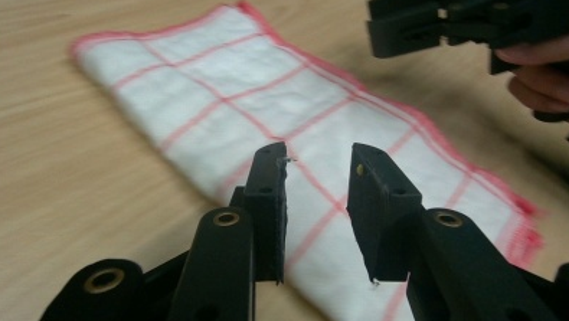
**Question:** Estimate how far from the lens the cloth seen at x=222, y=88 is.
[a] 19 cm
[b] 36 cm
[c] 10 cm
**Answer:** a

**Question:** The spot at pixel x=476, y=92 — depth?
[a] 28 cm
[b] 60 cm
[c] 41 cm
[d] 88 cm
**Answer:** a

**Question:** I'd like to know the distance between the cloth seen at x=222, y=88 and the spot at pixel x=287, y=51.
[a] 8 cm
[b] 13 cm
**Answer:** a

**Question:** Could you estimate how far the spot at pixel x=97, y=124 is from the camera?
[a] 6 cm
[b] 10 cm
[c] 17 cm
[d] 27 cm
**Answer:** c

